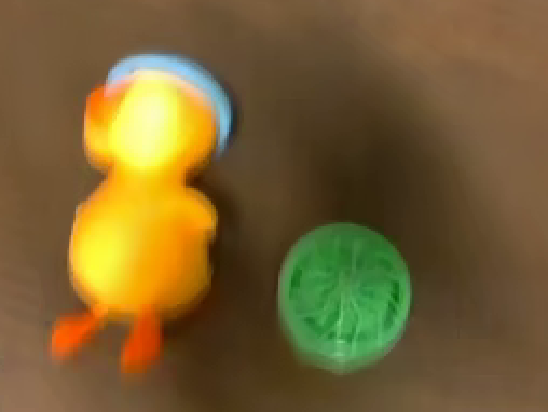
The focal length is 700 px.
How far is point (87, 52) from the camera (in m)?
0.331
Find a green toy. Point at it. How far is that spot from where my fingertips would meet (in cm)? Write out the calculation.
Where the fingertips would meet: pixel (313, 390), depth ≈ 9.5 cm
Green toy: pixel (346, 279), depth ≈ 27.0 cm
Forward = object depth - fingertip depth = 27.0 - 9.5 = 17.5 cm
Right of the fingertips ≈ 1.1 cm
Down from the fingertips ≈ 1.9 cm
Total distance = √(forward² + right² + down²) = √(17.5² + 1.1² + 1.9²) = 17.6 cm
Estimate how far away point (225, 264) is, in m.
0.295
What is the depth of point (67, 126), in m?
0.314
